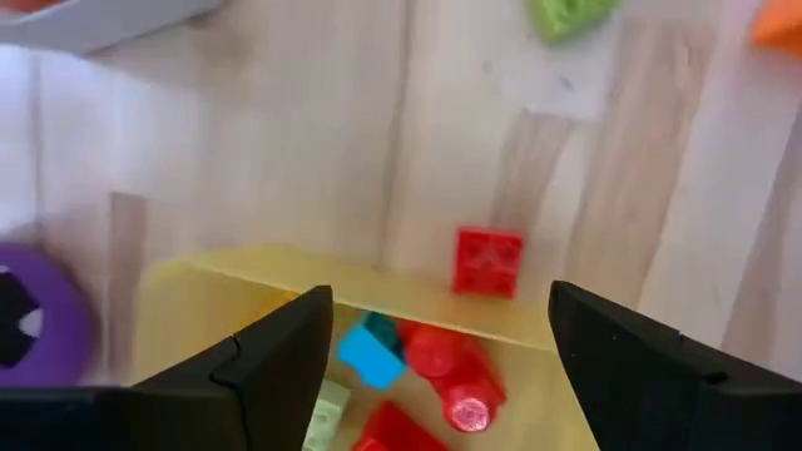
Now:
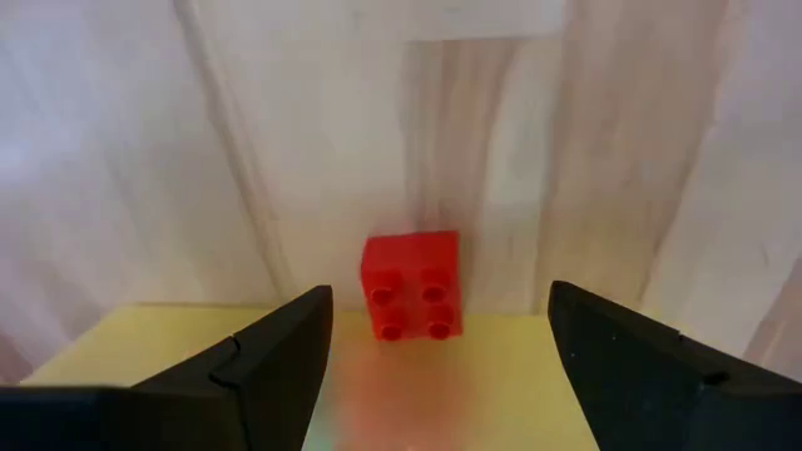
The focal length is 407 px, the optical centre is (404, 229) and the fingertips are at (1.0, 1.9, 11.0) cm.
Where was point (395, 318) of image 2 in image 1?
[472, 271]
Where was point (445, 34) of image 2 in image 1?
[539, 107]
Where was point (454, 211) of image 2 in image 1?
[518, 216]
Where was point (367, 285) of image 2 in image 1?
[456, 249]
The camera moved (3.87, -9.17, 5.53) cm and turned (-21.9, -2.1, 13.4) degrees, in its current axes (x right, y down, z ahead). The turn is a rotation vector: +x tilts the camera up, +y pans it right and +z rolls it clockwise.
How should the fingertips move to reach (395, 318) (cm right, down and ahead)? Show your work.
Match in image 1: (472, 271)
Lens distortion: small
Corrected for the turn = (472, 271) rotated by (21.9, 2.1, -13.4) degrees = (480, 93)
Shift in y = 93 - 318 = -225 px
Pixels from centre = 93 - 229 = -136 px
Depth = (focal length · move down - pixels from centre · move ahead) / shift = (407 · (-9.17) - (-136) · 5.53) / (-225) = (-3732.19 - (-752.08)) / (-225) = -2980.11 / (-225) = 13.2 cm
Right of the camera = (x - centre x) · depth / focal length = (395 - 404) · 13.2 / 407 = -0.3 cm
Down from the camera = (y - centre y) · depth / focal length = (318 - 229) · 13.2 / 407 = 2.9 cm
Offset = (right, down, depth) - fingertips = (-0.3, 2.9, 13.2) - (1.0, 1.9, 11.0) = (-1.3, 1.0, 2.2) cm
Is that point where the fingertips would close? no
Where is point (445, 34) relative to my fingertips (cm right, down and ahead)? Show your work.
Match in image 1: (539, 107)
Lens distortion: small
Corrected for the turn = (539, 107) rotated by (21.9, 2.1, -13.4) degrees = (530, -139)
Shift in y = -139 - 34 = -173 px
Pixels from centre = -139 - 229 = -368 px
Depth = (focal length · move down - pixels from centre · move ahead) / shift = (407 · (-9.17) - (-368) · 5.53) / (-173) = (-3732.19 - (-2035.04)) / (-173) = -1697.15 / (-173) = 9.8 cm
Right of the camera = (x - centre x) · depth / focal length = (445 - 404) · 9.8 / 407 = 1.0 cm
Down from the camera = (y - centre y) · depth / focal length = (34 - 229) · 9.8 / 407 = -4.7 cm
Offset = (right, down, depth) - fingertips = (1.0, -4.7, 9.8) - (1.0, 1.9, 11.0) = (0.0, -6.6, -1.2) cm
Is that point where the fingertips would close? no
